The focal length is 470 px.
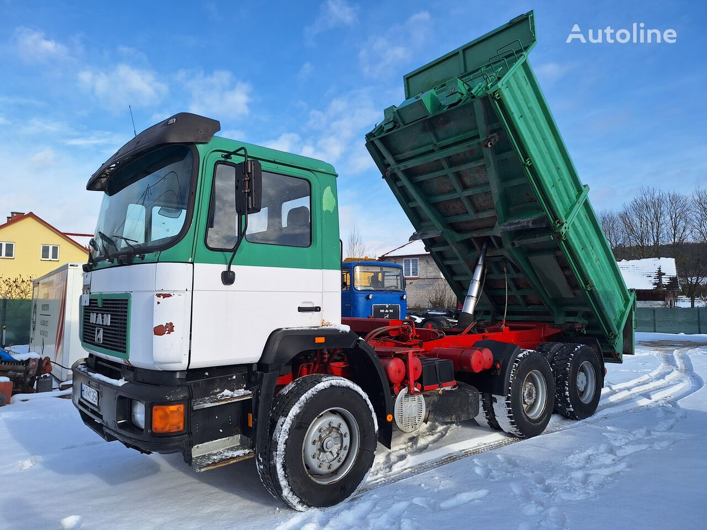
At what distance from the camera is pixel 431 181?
609 cm

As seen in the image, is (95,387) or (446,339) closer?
(95,387)

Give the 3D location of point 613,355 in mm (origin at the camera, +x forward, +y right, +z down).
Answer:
(7031, 3874, 1346)

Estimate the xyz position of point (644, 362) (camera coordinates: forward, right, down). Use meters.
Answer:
(11.83, 7.31, 2.46)

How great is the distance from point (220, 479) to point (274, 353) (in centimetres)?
163

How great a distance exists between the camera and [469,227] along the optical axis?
6.38m

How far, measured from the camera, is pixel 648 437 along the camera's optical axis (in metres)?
5.16

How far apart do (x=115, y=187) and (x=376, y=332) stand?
301 centimetres

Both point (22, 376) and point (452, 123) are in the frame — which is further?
point (22, 376)

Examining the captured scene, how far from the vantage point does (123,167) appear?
4.05 metres

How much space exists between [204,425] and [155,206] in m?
1.67

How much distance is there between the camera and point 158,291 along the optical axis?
3.14m

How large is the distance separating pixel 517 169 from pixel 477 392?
256 centimetres

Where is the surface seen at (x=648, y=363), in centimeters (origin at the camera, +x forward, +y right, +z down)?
(1171, 733, 245)

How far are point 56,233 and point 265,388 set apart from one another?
35725 millimetres

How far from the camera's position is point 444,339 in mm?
5523

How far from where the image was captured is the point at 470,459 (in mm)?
4594

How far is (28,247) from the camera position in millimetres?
32094

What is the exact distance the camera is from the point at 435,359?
195 inches

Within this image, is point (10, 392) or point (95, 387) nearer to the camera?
point (95, 387)

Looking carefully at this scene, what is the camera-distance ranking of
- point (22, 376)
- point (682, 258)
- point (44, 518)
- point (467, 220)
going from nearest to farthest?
point (44, 518) < point (467, 220) < point (22, 376) < point (682, 258)

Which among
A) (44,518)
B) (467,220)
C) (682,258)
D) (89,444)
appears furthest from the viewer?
(682,258)

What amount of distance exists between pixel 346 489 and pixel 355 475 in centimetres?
13
